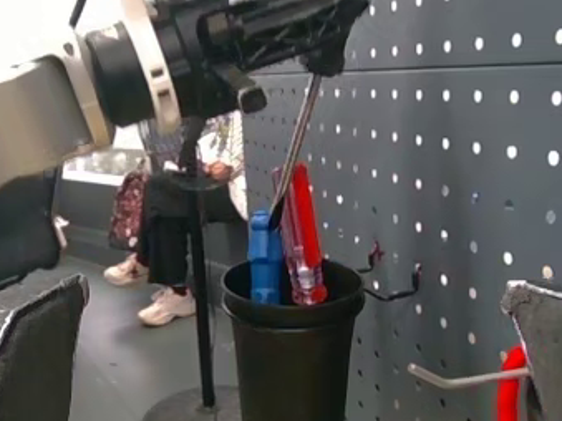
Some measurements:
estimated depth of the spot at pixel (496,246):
12 inches
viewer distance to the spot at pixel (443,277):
14 inches
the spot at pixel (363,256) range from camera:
17 inches
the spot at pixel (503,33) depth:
11 inches
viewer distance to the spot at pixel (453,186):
13 inches
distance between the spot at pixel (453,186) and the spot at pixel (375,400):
7 inches
